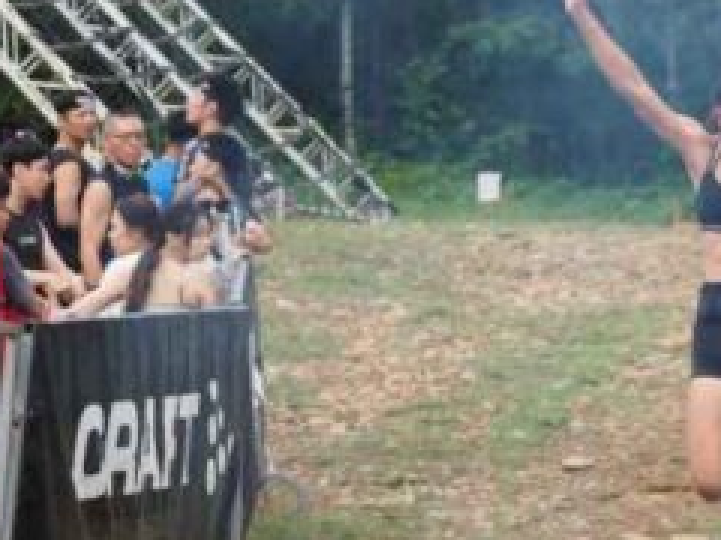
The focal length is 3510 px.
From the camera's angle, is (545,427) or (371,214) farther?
(371,214)

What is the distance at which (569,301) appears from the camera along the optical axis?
27.7 m

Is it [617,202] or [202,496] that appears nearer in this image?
[202,496]

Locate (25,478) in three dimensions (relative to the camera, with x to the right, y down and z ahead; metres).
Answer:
(-1.34, 0.84, 14.08)

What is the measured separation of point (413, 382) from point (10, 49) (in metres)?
9.60

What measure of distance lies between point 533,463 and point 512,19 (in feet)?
49.2

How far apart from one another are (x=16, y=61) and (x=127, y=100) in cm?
160

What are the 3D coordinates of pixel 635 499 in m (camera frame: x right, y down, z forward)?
(1.71, 1.43, 21.80)

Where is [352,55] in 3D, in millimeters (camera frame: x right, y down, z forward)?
(-82, -2399, 39345)

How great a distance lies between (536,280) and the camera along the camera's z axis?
93.9 ft

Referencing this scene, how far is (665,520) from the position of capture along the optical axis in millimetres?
21307

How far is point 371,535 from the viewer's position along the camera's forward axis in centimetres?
2051

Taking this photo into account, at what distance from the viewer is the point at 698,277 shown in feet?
92.5

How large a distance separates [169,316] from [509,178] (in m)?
22.5

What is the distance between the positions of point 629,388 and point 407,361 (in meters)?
1.75

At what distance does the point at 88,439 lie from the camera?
47.9 ft

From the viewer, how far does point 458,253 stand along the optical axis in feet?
97.2

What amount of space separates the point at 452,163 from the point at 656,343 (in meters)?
13.1

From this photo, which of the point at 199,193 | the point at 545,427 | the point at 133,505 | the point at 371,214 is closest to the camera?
the point at 133,505

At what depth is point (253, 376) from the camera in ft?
60.0

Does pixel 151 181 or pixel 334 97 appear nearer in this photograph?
pixel 151 181

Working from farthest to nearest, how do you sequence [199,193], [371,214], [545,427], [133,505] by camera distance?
[371,214] → [545,427] → [199,193] → [133,505]

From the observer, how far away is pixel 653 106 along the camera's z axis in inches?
609
